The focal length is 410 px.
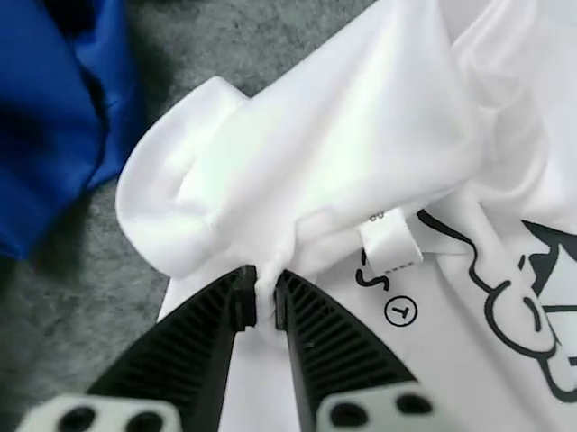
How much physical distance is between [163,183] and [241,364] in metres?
0.064

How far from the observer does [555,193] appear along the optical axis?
0.463ft

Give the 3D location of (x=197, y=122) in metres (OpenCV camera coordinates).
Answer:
(-0.026, -0.030, 0.136)

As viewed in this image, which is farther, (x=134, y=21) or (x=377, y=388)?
(x=134, y=21)

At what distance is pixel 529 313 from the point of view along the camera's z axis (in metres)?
0.138

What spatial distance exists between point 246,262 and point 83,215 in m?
0.059

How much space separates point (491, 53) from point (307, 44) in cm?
6.4

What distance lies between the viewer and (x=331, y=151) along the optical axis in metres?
0.133

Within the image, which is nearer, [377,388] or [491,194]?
[377,388]

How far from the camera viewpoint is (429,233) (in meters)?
0.139

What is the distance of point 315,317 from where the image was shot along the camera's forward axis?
0.341 ft

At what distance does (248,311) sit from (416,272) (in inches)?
2.36

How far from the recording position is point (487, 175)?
0.141 metres

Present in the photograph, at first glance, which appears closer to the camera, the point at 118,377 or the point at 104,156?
the point at 118,377

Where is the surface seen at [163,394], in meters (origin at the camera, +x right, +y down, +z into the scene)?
(-0.022, 0.036, 0.081)

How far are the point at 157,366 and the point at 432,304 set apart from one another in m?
0.094

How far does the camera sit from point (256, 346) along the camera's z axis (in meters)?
0.133

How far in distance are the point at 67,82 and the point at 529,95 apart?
0.152 meters

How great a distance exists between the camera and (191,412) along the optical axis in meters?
0.078

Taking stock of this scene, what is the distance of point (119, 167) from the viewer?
0.138 m

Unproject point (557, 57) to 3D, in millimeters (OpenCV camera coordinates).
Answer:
(101, -56, 147)
